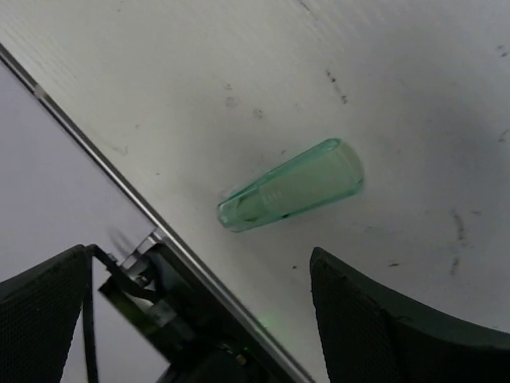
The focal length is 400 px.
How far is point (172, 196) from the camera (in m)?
0.252
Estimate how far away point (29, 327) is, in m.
0.101
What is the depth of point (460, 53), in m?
0.141
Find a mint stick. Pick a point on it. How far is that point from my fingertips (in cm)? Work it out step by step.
Where the fingertips would meet: pixel (197, 254), depth ≈ 14.9 cm
Mint stick: pixel (290, 185), depth ≈ 19.1 cm
Forward = object depth − fingertip depth = 19.1 − 14.9 = 4.2 cm
Right of the fingertips ≈ 4.3 cm
Down from the fingertips ≈ -2.8 cm
Distance = √(forward² + right² + down²) = √(4.2² + 4.3² + (-2.8)²) = 6.6 cm
